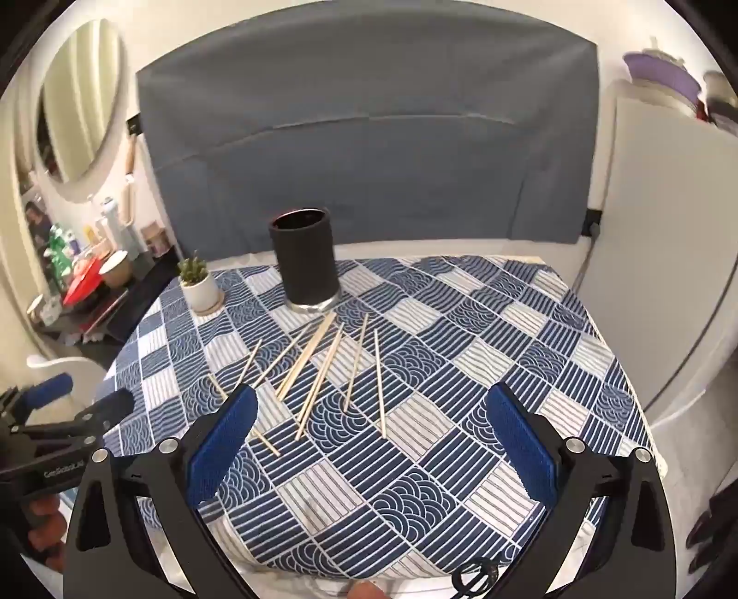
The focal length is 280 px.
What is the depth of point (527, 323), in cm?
45.0
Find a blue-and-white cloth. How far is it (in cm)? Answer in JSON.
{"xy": [349, 502], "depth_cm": 25.7}
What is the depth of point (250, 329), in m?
0.490
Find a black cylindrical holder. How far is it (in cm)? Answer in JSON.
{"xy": [300, 236], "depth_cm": 42.8}
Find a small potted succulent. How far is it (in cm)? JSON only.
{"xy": [201, 290], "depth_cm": 49.9}
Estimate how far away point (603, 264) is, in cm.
61.9
